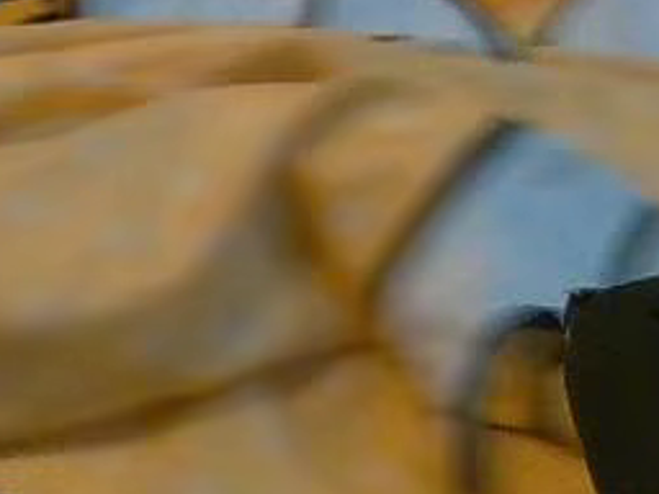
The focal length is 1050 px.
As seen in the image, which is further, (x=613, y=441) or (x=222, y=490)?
(x=222, y=490)

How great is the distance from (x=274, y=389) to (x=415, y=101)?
0.264ft

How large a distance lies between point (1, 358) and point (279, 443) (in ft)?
0.233

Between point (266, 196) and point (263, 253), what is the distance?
1.4 cm

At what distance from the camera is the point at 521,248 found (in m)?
0.247

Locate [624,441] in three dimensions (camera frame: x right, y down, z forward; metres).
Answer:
(0.025, 0.017, 0.097)

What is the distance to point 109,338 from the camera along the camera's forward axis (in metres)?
0.247

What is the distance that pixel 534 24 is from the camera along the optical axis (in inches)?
16.59

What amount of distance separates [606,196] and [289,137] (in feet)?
0.252

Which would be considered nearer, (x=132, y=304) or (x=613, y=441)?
(x=613, y=441)

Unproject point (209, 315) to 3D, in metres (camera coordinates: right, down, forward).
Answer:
(-0.029, 0.017, 0.253)

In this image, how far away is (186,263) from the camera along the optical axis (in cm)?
24.7

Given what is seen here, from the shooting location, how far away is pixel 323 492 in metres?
0.251

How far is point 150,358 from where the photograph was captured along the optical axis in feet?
0.827

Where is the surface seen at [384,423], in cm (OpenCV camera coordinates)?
(1.3, 4.3, 26.2)

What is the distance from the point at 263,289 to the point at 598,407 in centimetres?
16.3

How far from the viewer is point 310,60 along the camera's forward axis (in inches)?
12.70

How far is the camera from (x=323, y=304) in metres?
0.269

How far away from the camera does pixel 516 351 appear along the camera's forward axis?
0.230 meters

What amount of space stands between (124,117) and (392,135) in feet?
0.235
